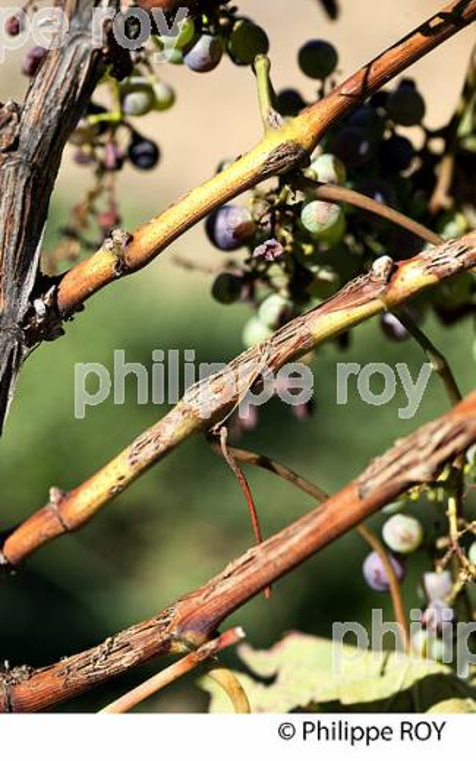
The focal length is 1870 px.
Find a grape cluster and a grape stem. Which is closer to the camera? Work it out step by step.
Grape cluster: at (341, 230), depth ~ 54.5 cm
Grape stem: at (322, 498), depth ~ 48.3 cm
Compare the depths: 48.3 < 54.5
Answer: grape stem
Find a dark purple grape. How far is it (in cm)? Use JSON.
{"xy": [230, 227], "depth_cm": 54.1}
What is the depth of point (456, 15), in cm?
45.9
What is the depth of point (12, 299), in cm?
46.7
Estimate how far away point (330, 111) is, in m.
0.459
